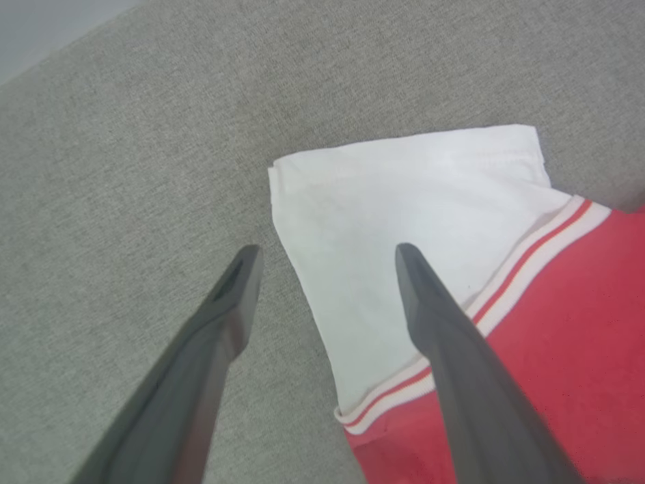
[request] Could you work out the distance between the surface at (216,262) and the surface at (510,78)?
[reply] 18.2 centimeters
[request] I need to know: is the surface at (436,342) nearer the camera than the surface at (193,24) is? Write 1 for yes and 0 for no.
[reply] 1
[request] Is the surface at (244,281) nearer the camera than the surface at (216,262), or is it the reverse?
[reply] the surface at (244,281)
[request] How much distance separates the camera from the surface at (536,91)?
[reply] 16.7 centimeters
